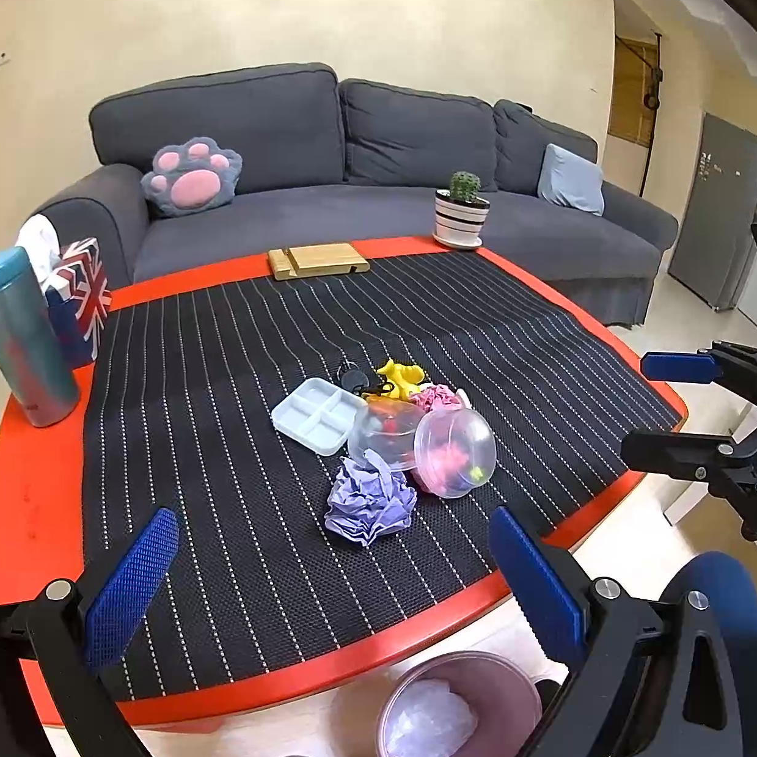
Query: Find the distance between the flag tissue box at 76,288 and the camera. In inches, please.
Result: Looks like 11.9 in.
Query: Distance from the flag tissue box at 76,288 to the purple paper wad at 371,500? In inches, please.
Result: They're about 13.5 in apart.
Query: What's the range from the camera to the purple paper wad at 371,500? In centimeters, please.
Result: About 20.6 cm from the camera.
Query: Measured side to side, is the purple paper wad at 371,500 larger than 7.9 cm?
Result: No
